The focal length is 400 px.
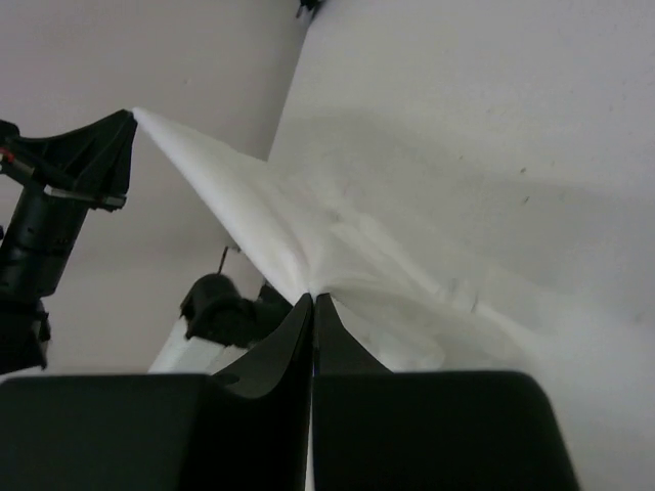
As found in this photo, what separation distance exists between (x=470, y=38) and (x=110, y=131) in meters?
0.368

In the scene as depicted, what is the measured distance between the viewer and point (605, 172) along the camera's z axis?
0.283 metres

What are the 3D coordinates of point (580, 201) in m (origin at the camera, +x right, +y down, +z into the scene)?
(0.184, -0.035, 0.292)

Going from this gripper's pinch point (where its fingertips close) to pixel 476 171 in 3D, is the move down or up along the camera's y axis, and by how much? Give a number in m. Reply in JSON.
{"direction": "up", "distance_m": 0.091}

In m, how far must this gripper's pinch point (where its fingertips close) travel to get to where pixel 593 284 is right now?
0.225

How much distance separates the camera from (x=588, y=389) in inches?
10.38

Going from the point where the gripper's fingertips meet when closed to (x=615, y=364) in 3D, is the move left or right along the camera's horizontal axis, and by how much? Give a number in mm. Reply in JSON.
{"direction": "right", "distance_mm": 189}

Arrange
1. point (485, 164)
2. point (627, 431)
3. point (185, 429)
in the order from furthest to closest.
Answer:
point (485, 164), point (627, 431), point (185, 429)

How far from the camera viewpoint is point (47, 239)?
1.252 feet

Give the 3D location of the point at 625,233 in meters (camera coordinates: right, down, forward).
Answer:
(0.198, -0.010, 0.265)

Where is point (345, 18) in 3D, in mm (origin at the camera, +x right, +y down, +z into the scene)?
(26, -365, 633)

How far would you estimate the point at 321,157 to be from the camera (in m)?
0.602

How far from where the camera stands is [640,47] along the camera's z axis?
281 mm

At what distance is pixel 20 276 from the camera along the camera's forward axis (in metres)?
0.380

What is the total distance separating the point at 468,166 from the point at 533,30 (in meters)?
0.129

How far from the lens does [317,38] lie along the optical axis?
0.696 m

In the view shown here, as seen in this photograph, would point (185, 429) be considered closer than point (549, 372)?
Yes

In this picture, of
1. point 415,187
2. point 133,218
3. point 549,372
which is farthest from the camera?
point 133,218

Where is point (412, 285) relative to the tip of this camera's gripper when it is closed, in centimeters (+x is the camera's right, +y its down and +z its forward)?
(8.5, 1.6, 23.6)

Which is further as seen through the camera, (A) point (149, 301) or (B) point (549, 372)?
(A) point (149, 301)

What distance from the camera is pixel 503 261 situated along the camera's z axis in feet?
1.091

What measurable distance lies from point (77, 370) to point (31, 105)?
45.7 centimetres

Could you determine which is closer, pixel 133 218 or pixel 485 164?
pixel 485 164

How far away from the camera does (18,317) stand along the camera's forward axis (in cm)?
38.5

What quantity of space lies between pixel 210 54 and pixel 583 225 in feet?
2.301

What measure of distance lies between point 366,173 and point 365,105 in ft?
0.335

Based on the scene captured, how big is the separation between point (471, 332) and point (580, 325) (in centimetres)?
7.8
